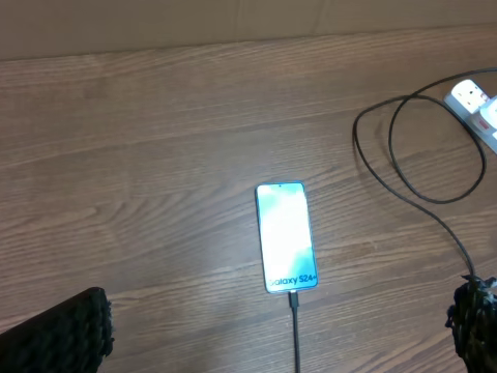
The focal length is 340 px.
**Should you shift left or right to be lined up with the phone?**
For the phone, it's right.

**Looking down the gripper's axis, how far ahead of the tips is the phone?**
34.0 centimeters from the fingertips.

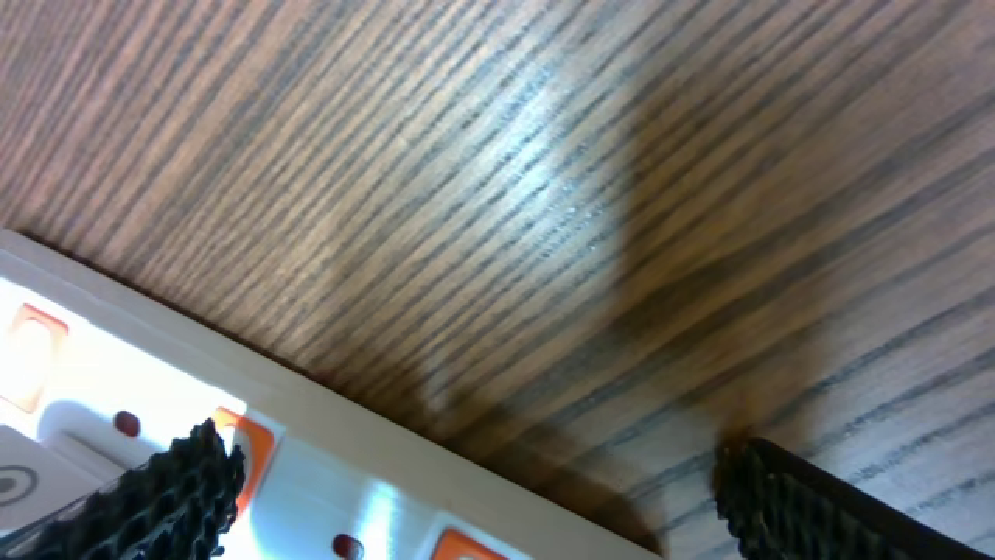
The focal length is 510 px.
**Should you shift left or right to be lined up with the white power strip?**
For the white power strip, it's left.

**Looking down the gripper's axis, how far ahead of the tips is the white power strip?**
1.8 centimeters from the fingertips.

